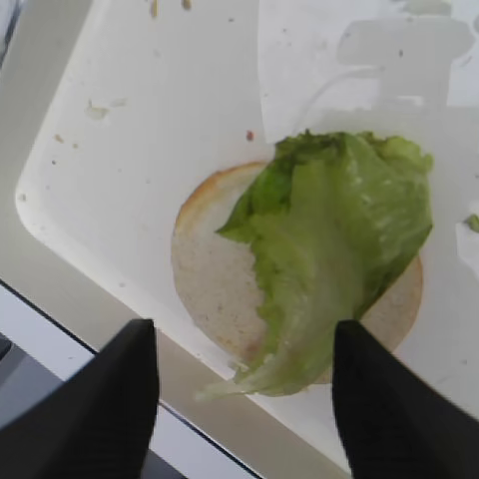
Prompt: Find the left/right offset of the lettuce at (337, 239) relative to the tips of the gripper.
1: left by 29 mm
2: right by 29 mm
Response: 2

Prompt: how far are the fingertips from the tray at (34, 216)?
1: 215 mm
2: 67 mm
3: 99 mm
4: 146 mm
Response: 4

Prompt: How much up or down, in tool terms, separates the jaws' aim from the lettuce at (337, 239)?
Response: Up by 15 mm.

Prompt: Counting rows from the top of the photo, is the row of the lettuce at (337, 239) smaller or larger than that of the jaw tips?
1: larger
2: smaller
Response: 2

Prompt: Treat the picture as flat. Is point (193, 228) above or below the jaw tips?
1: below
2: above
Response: 2

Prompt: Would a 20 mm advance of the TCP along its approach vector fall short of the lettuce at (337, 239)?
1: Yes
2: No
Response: 1

